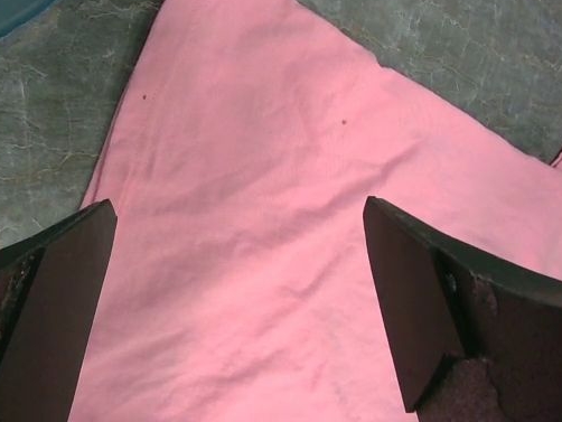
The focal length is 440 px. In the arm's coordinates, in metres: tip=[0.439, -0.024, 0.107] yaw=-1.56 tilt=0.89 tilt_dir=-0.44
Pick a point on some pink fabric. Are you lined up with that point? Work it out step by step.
Pink fabric: at (260, 125)
Going straight down, the gripper lands at: (156, 174)
Error right in the image: about 0.062 m
Error up in the image: about 0.023 m
Image right, in the arm's axes = (cos(yaw), sin(yaw)) = (cos(-1.56), sin(-1.56)) = (0.011, -1.000)
Image up, in the arm's axes = (-sin(yaw), cos(yaw)) = (1.000, 0.011)
Move = error right * image right + error up * image up = 0.062 * (0.011, -1.000) + 0.023 * (1.000, 0.011) = (0.024, -0.062) m
Target = tip + move = (0.439, -0.024) + (0.024, -0.062) = (0.463, -0.086) m
Length of the move = sqrt(0.024^2 + (-0.062)^2) = 0.066 m
Lined up (within 0.02 m)? 0.066 >= 0.02, so no
